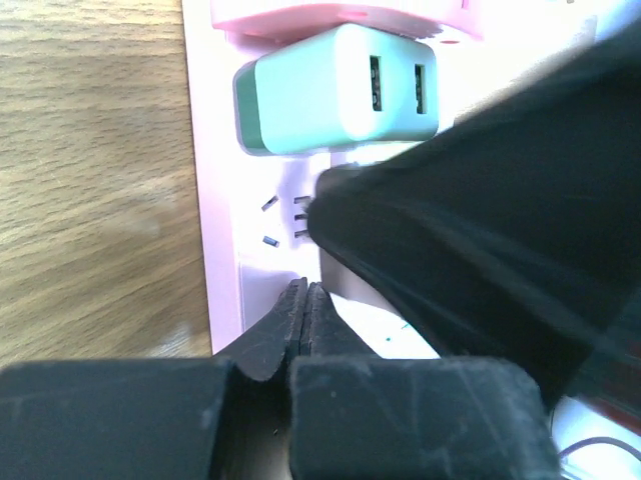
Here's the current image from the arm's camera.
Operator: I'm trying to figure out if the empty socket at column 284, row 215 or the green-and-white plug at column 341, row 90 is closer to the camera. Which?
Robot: Looks like the green-and-white plug.
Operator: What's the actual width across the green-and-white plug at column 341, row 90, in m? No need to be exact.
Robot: I'd say 0.03 metres.
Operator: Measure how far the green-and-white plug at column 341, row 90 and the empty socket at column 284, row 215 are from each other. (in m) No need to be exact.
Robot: It's about 0.06 metres.
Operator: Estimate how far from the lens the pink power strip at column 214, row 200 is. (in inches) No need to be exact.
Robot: Roughly 5 inches.
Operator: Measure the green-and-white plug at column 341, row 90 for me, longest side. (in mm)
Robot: 59 millimetres, roughly.
